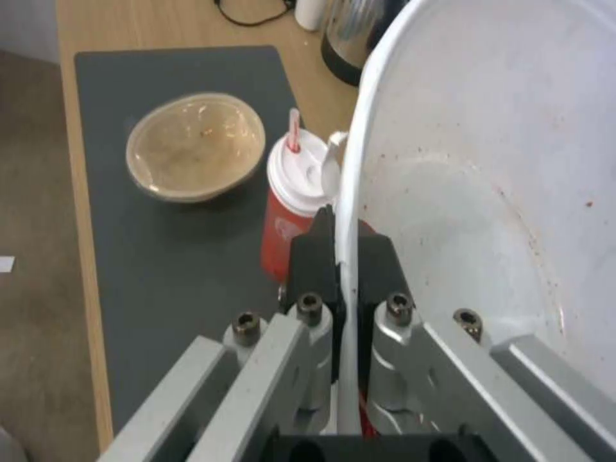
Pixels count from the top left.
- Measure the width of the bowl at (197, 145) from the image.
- 15.0 centimetres.
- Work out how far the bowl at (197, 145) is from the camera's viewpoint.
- 53.5 centimetres.
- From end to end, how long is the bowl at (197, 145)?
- 21.3 centimetres.
